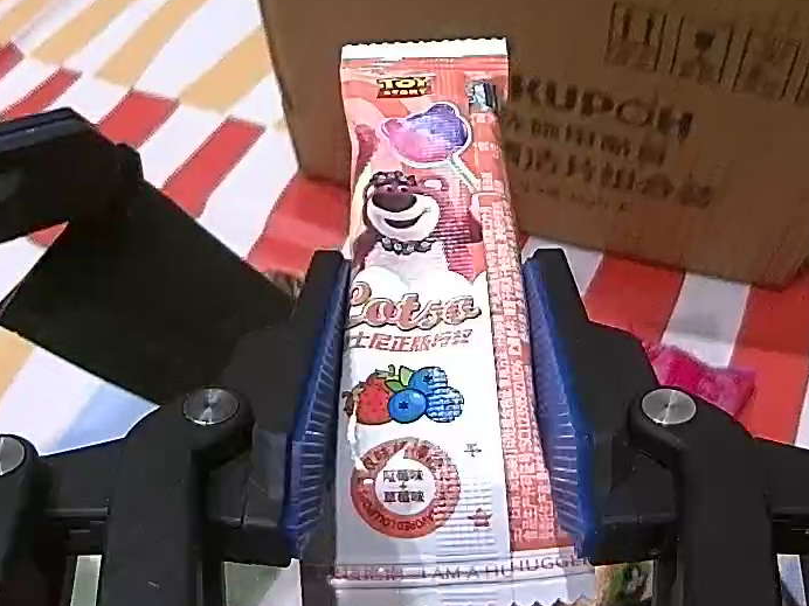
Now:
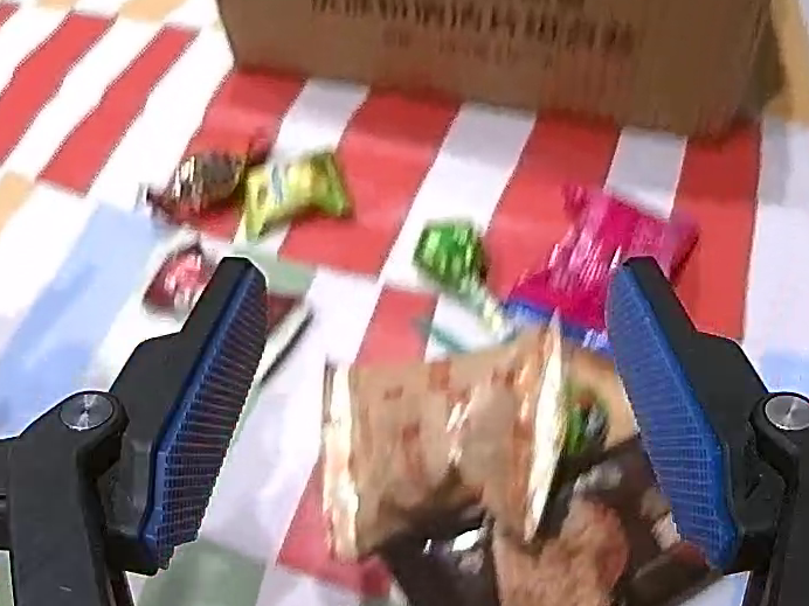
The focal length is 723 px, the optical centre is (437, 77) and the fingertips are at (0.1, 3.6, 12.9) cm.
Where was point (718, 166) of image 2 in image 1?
[778, 314]
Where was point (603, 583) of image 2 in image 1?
out of view
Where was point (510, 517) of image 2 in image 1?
out of view
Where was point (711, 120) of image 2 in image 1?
[778, 270]
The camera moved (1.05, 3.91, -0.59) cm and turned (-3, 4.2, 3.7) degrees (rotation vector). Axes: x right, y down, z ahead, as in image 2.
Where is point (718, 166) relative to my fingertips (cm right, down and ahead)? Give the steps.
Same point in image 1: (778, 314)
Lens distortion: too large to triangulate
Depth by eye ≈ 29.0 cm
Right of the camera ≈ 12.0 cm
Down from the camera ≈ 3.8 cm
Offset = (right, down, depth) - fingertips = (12.0, 3.8, 29.0) - (0.1, 3.6, 12.9) = (11.9, 0.2, 16.1) cm
Between the fingers? no
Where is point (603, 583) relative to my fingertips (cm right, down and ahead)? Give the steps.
Same point in image 1: out of view, so can't triangulate
Depth by eye ≈ 16.3 cm
Right of the camera ≈ 4.7 cm
Down from the camera ≈ 14.3 cm
Offset = (right, down, depth) - fingertips = (4.7, 14.3, 16.3) - (0.1, 3.6, 12.9) = (4.6, 10.7, 3.4) cm
Between the fingers? no
